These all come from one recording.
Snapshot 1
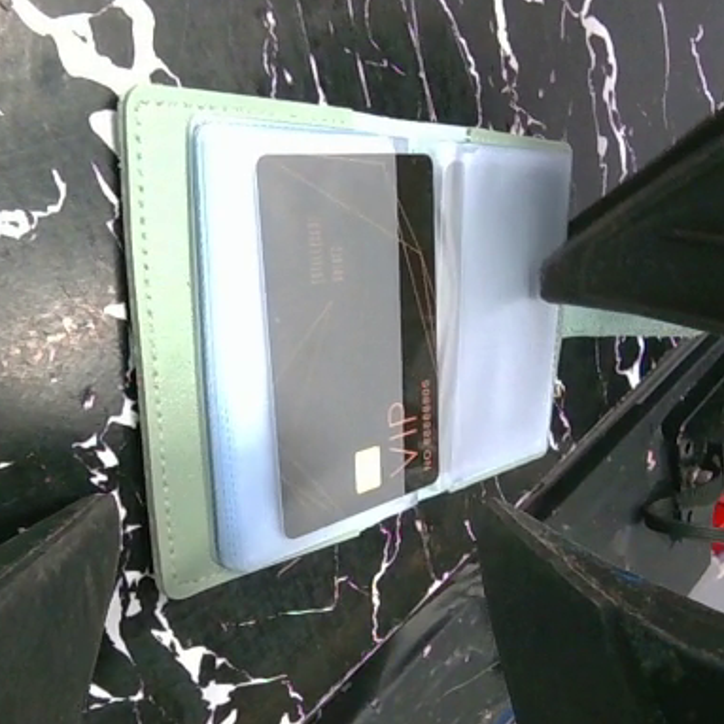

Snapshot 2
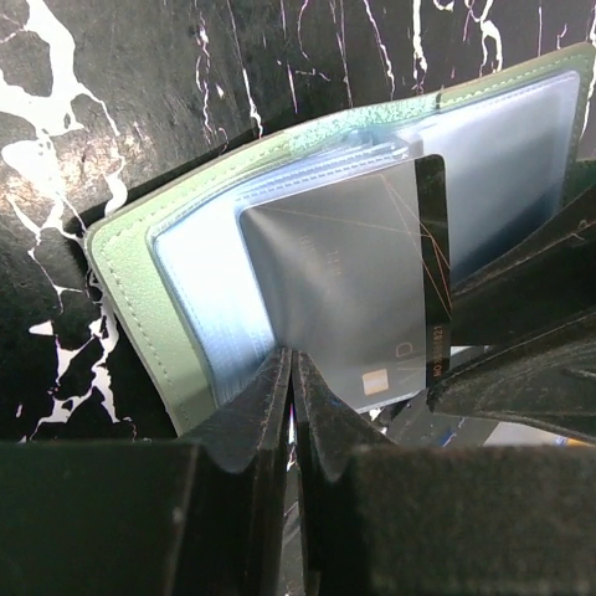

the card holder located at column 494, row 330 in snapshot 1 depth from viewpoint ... 8.5 inches.
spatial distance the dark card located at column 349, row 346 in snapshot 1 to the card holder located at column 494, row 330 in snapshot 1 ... 2.4 inches.
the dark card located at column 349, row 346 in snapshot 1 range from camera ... 6.9 inches.
